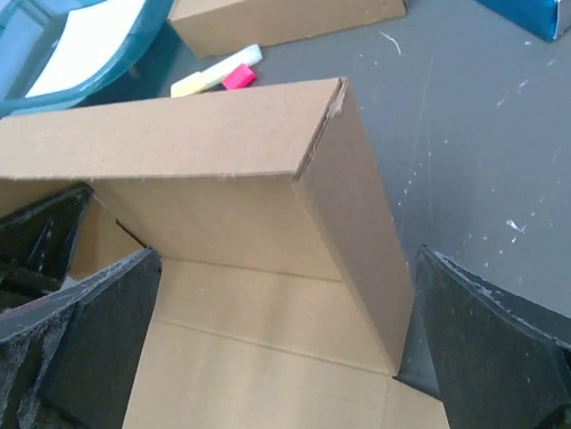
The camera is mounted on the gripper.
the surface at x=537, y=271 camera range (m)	0.282
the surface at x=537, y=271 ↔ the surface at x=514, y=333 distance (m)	0.231
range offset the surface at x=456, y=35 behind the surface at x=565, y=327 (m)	0.305
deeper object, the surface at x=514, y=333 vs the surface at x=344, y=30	surface at x=344, y=30
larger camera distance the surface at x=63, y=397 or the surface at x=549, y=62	surface at x=549, y=62
